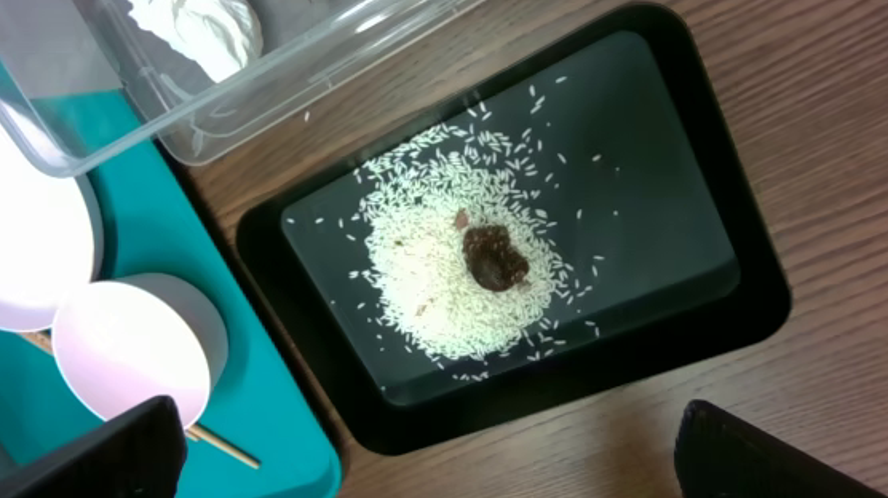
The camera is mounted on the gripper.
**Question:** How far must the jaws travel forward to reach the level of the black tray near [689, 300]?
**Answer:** ~19.6 cm.

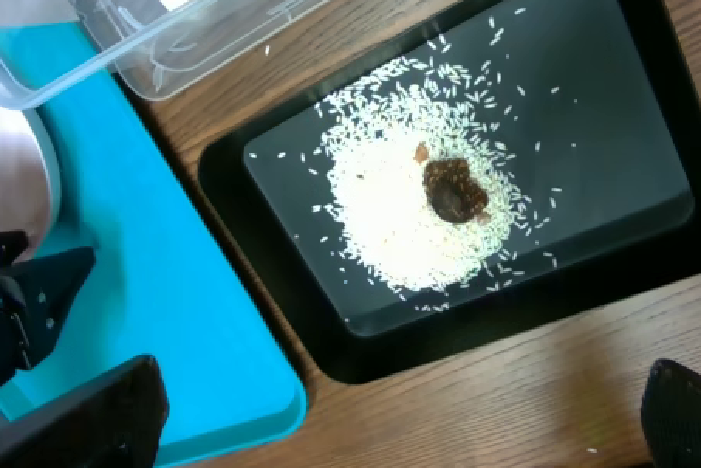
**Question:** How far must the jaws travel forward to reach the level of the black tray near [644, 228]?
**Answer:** ~20.2 cm.

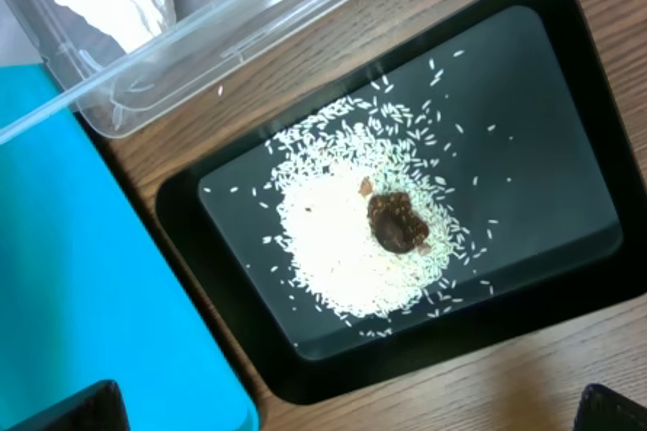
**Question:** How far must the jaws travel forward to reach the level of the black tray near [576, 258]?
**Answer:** ~20.3 cm.

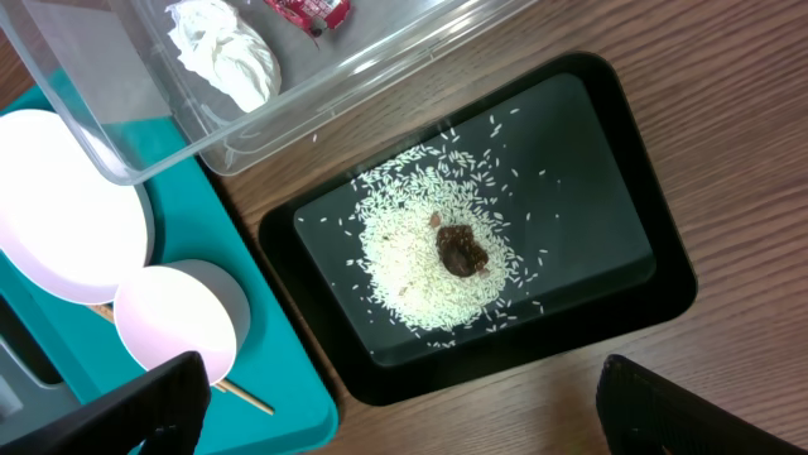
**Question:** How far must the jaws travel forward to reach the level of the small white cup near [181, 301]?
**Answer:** ~24.5 cm.

